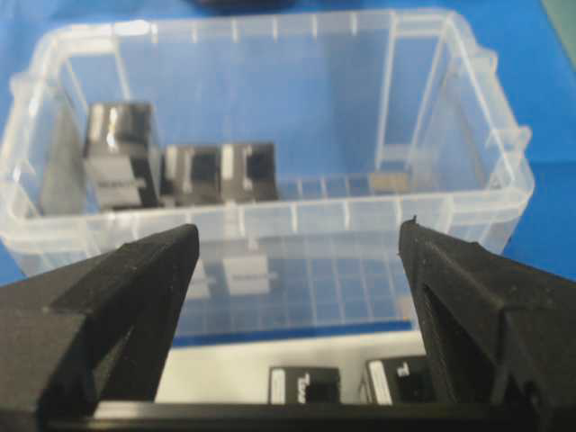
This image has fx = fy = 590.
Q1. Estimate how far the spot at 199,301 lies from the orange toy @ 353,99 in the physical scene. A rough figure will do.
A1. no orange toy in view

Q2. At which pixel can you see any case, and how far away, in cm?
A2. 270,217, 33 centimetres

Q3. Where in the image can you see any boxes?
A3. 216,170

